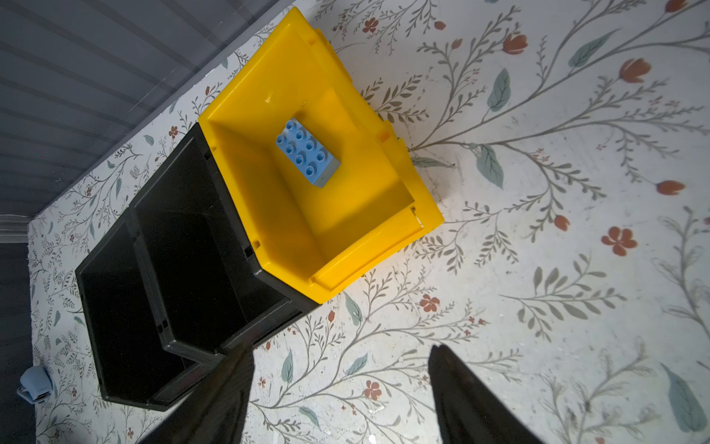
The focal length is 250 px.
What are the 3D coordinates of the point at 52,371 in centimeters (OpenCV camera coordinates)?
(-53.6, 26.4, 45.6)

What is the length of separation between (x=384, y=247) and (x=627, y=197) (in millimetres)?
160

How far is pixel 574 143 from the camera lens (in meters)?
0.175

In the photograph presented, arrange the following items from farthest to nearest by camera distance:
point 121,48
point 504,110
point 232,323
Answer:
point 121,48, point 232,323, point 504,110

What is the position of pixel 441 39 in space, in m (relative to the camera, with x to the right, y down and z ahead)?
(0.084, -0.144, 0.215)

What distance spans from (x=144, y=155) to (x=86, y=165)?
21.8cm

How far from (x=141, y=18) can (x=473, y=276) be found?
441mm

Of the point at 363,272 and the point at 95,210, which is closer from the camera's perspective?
the point at 363,272

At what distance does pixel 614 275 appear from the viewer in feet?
0.532

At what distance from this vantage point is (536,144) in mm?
183

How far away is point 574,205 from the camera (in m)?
0.173

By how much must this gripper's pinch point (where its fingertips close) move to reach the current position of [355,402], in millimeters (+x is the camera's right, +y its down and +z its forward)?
(10, 107, 131)

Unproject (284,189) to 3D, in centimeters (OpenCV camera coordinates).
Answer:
(-6.1, -2.7, 25.4)

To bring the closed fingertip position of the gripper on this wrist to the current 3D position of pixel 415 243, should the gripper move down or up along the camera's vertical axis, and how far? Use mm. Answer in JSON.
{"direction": "up", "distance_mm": 30}

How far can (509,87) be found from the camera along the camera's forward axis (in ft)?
0.632

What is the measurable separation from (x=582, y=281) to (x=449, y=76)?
6.84 inches

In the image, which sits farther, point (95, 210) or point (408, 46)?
point (95, 210)

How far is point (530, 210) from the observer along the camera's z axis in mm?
183

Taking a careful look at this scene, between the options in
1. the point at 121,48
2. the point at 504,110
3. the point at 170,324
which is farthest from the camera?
the point at 121,48

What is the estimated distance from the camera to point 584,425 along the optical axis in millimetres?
164

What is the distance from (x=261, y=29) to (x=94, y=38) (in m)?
0.198

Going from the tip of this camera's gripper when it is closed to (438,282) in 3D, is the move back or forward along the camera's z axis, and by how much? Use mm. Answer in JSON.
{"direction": "forward", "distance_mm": 110}

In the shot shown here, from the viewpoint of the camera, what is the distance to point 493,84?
7.76 inches

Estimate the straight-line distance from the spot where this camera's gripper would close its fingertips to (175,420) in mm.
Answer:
54

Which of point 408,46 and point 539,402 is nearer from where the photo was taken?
point 539,402

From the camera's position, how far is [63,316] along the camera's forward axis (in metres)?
0.453

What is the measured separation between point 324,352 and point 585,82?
29.0 centimetres
